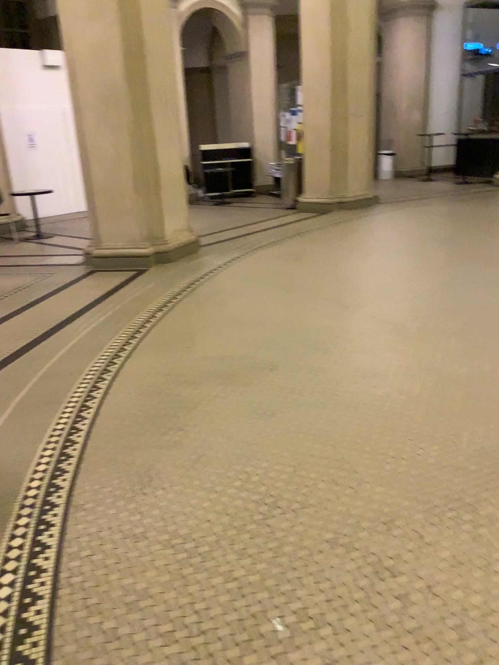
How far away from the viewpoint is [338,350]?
11.8ft

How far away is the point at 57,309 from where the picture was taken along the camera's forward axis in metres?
4.81

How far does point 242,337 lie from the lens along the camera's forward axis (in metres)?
3.94

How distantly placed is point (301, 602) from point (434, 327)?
8.75ft

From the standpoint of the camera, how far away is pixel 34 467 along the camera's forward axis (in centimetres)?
249

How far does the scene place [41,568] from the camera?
1.90m

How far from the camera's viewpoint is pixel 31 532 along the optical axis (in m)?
2.08

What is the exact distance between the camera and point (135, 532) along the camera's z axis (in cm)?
204

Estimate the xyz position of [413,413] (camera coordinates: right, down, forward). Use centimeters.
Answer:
(83, 44, 278)

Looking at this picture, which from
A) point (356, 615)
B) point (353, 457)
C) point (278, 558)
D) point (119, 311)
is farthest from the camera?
point (119, 311)

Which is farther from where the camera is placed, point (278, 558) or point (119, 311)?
point (119, 311)

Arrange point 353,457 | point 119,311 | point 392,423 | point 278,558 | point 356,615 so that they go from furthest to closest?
point 119,311
point 392,423
point 353,457
point 278,558
point 356,615

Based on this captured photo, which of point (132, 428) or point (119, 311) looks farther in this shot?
point (119, 311)

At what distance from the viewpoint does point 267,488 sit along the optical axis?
226cm

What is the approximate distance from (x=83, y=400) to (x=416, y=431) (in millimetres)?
1806

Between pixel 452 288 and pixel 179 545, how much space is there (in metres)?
3.66

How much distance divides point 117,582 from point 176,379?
5.24ft

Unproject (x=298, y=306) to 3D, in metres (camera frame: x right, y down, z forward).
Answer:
(0.42, -0.15, 4.54)

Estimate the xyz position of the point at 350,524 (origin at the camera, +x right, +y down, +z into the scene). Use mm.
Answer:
(376, 732, 2023)

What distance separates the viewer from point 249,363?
349 centimetres

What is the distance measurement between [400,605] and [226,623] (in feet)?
1.73

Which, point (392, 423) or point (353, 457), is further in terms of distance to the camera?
point (392, 423)

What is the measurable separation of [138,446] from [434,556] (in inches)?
54.9
